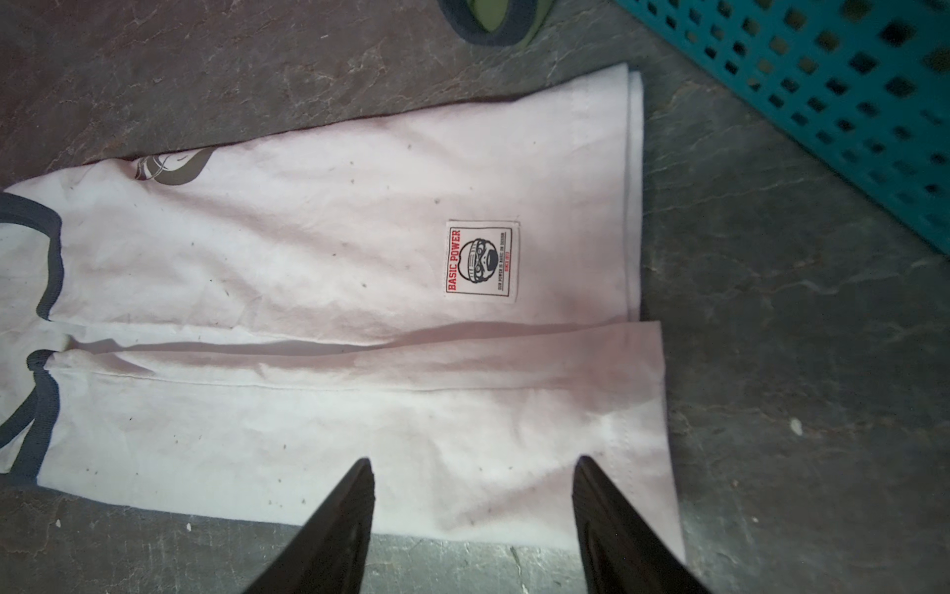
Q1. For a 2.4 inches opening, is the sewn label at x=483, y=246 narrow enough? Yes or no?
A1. Yes

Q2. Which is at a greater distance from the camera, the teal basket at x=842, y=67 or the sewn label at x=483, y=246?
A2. The sewn label

